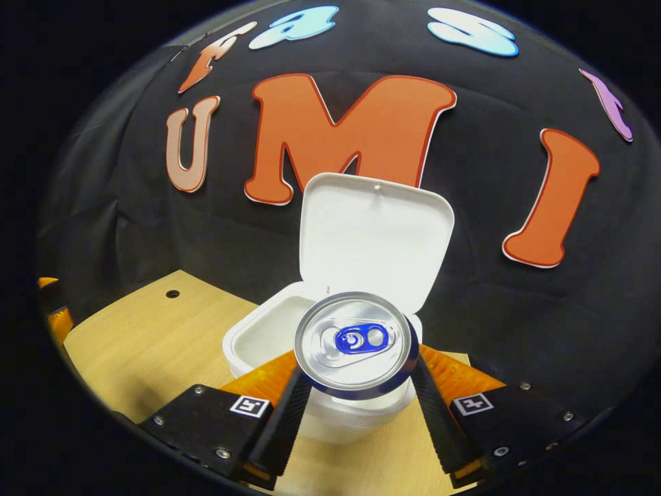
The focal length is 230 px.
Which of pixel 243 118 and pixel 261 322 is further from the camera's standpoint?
pixel 243 118

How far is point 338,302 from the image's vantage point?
0.12 meters

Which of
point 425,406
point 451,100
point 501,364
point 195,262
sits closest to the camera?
point 425,406

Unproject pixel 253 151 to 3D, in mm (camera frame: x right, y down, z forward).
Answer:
(-154, -209, 368)

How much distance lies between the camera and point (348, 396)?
0.293ft

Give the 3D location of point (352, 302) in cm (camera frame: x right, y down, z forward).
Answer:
(1.2, 3.4, 11.6)

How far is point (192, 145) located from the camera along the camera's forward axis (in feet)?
1.33

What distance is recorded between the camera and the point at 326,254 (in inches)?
12.09

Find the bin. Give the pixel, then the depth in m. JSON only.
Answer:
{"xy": [259, 338], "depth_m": 0.252}

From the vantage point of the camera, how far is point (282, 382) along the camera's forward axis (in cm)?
9.1

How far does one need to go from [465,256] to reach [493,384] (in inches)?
13.11

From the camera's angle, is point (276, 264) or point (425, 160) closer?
point (425, 160)

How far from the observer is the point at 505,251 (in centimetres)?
30.2

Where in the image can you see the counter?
(142, 338)

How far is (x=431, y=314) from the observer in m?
0.42

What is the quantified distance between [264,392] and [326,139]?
356mm

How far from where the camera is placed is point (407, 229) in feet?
0.83

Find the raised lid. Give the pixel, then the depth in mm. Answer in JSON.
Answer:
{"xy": [374, 238], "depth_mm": 273}

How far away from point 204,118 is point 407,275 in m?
0.56

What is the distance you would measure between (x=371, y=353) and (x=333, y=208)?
0.694ft

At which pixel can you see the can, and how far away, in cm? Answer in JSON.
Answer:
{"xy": [354, 344], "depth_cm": 10.3}
